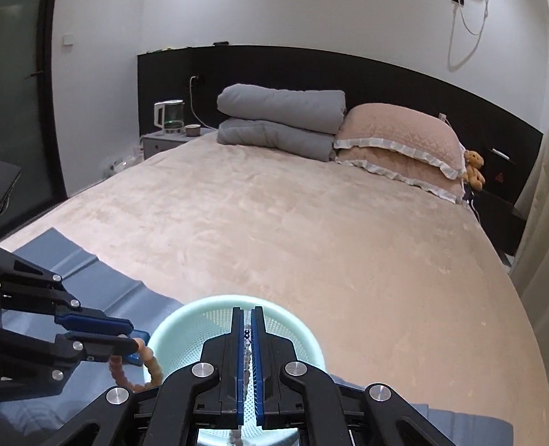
Operator: What is the direct line distance between pixel (286, 167) and the headboard near (331, 67) in cm?
Robot: 79.2
Operator: What is the direct line distance between pixel (181, 126) and pixel (219, 276) in cm?
Robot: 147.9
Operator: What is the direct line distance between pixel (229, 175) and pixel (398, 124) in cm?
Robot: 82.0
Operator: What is the direct line distance between pixel (119, 408) and pixel (75, 211) in cm?
Robot: 80.8
Operator: Let me know the depth of pixel (219, 276). Give it in cm.
Robot: 49.1
Operator: At what distance from the camera does the headboard near (331, 67) appear in cm?
Robot: 139.2
Operator: From this vantage point, how far off is pixel (398, 124) in cm?
Robot: 113.8
